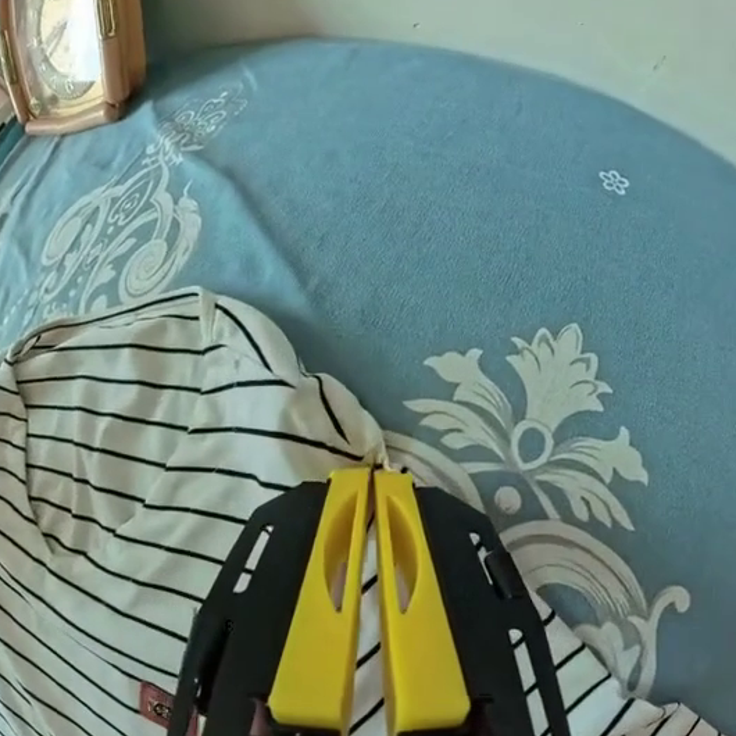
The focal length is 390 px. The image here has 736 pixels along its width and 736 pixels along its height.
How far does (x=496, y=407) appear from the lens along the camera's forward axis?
21.5 cm

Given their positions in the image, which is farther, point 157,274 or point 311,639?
point 157,274

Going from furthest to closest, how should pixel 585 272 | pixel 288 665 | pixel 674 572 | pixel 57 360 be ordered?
pixel 57 360, pixel 585 272, pixel 674 572, pixel 288 665

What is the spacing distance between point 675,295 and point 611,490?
149 mm

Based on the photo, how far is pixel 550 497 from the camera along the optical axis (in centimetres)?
19.1

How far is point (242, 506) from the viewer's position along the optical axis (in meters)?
0.208

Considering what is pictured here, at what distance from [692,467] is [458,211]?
0.742ft

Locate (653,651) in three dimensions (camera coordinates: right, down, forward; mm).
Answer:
(169, 148, 144)

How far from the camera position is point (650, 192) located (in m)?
0.260

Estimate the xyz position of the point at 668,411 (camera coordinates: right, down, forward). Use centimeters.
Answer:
(18.3, 1.4, 19.7)

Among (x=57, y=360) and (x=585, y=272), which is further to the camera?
(x=57, y=360)

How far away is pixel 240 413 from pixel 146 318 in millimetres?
132

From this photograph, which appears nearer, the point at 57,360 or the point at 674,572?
the point at 674,572

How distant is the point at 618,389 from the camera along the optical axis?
0.681 feet

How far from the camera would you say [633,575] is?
0.543ft

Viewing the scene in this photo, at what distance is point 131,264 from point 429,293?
26.4cm

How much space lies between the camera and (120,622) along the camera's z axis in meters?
0.191

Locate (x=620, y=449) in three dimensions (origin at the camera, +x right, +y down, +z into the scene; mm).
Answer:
(146, 38, 194)

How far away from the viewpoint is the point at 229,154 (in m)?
0.345

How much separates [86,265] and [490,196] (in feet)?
1.214

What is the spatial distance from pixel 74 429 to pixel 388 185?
308mm

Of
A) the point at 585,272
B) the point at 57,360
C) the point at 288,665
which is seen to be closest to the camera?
the point at 288,665

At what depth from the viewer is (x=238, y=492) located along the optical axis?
21.2 cm
